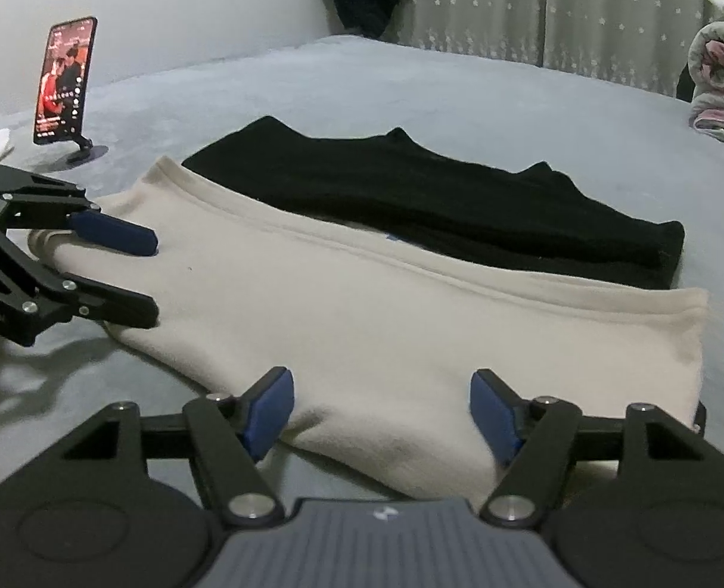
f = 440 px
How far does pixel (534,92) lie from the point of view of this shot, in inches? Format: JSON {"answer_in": 31}
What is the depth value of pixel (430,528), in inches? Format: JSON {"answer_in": 2}
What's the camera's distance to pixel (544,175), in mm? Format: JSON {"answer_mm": 343}
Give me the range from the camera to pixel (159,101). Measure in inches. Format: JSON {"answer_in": 28}
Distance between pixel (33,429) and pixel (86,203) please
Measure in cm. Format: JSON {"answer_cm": 15}
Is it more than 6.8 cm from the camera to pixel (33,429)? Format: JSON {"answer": true}
